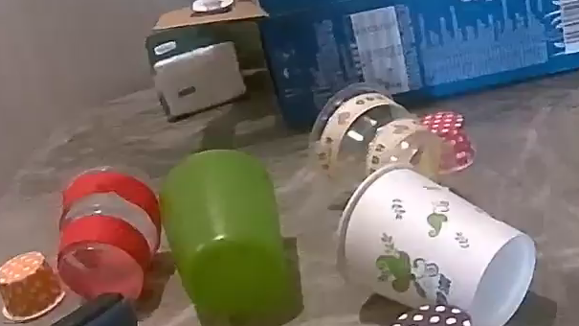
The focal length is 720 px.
Suppose a toy car drives from the paper cup located at (412, 243) straight to the photo's right side. Does it have to cross the middle of the photo? Format: JSON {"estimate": "no"}
If something is placed just right of the paper cup located at (412, 243) in the picture, is it on the side of the paper cup located at (412, 243) that faces the green plastic cup located at (216, 195)? Format: JSON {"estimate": "no"}
